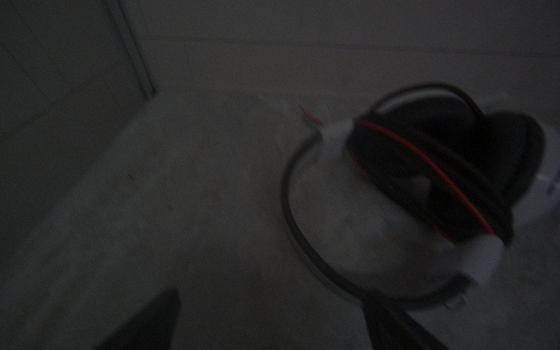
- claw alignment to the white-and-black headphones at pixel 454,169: 14 cm to the right / 3 cm up.
